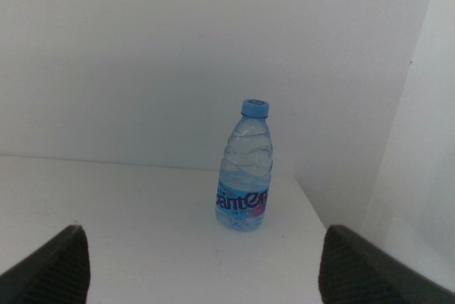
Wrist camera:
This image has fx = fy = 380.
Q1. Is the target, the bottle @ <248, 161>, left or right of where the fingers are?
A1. Right.

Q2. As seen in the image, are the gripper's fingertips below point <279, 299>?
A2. No.

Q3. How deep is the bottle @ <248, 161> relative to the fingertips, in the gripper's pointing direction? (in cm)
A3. 31.0 cm.

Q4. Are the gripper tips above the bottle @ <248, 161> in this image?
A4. No.

